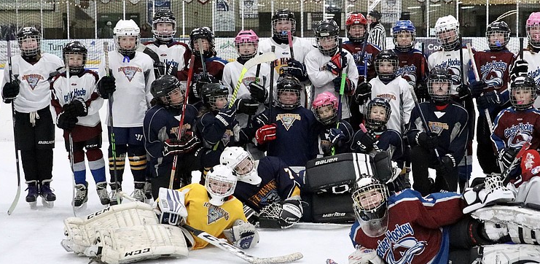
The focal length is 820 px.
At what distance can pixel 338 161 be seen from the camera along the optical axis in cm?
446

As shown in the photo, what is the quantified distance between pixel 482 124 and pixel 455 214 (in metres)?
2.08

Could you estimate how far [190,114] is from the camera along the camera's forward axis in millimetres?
4827

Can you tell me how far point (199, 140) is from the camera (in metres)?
4.79

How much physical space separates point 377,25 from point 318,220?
7.42 ft

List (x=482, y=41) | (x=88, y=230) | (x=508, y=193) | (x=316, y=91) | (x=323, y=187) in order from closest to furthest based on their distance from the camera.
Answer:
(x=508, y=193) → (x=88, y=230) → (x=323, y=187) → (x=316, y=91) → (x=482, y=41)

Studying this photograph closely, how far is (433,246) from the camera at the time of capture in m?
3.16

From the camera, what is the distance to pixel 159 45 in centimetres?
549

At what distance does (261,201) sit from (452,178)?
1.23 m

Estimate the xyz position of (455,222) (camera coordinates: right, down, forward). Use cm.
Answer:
(72, 35, 314)

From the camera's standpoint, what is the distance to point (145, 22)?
10453 mm

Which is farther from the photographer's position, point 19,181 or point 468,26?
point 468,26

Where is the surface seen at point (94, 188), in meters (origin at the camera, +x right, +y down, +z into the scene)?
(-1.29, 0.41, 6.09)

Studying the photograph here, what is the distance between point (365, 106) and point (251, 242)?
4.47ft

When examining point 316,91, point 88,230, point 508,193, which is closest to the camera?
point 508,193

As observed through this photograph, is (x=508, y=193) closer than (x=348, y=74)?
Yes

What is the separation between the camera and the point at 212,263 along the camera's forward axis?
11.8ft

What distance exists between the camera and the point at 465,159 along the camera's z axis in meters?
4.98

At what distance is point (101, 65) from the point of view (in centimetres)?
504

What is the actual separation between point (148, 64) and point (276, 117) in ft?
3.05

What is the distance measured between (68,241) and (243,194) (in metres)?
0.98

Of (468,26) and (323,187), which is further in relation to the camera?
(468,26)

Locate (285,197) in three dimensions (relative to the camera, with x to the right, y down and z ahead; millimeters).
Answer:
(82, 347, 4369)
